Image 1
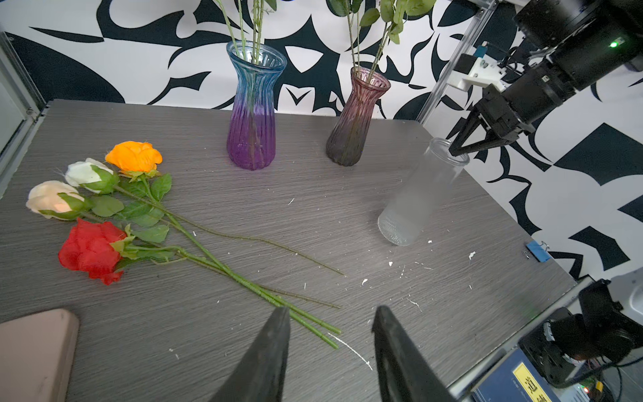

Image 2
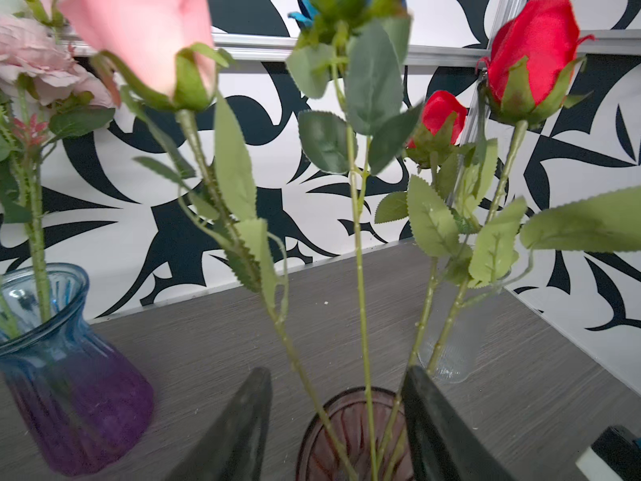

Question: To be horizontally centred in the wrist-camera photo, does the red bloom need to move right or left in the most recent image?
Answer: left

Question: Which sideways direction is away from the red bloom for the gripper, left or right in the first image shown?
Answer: right

